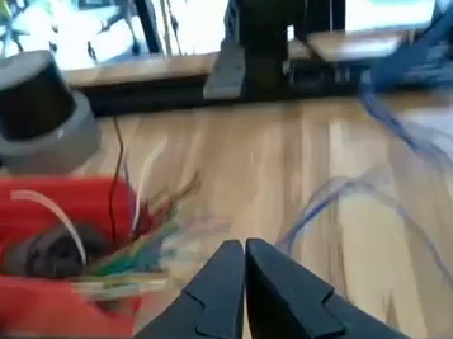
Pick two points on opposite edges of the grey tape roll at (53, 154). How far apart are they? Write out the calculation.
Real size: about 12.5 cm
Opposite edges: (4, 165), (94, 120)
Apparent size = sqrt((94 - 4)^2 + (165 - 120)^2) = 101 px
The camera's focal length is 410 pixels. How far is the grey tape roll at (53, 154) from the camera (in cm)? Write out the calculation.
Distance from the camera = focal length * real size / apparent size = 410 * 12.5 / 101 = 50.7 cm
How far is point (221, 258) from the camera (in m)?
0.091
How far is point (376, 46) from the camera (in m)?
0.552
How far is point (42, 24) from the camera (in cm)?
313.2
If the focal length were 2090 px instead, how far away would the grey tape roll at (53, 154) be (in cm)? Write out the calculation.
Distance from the camera = focal length * real size / apparent size = 2090 * 12.5 / 101 = 258.7 cm
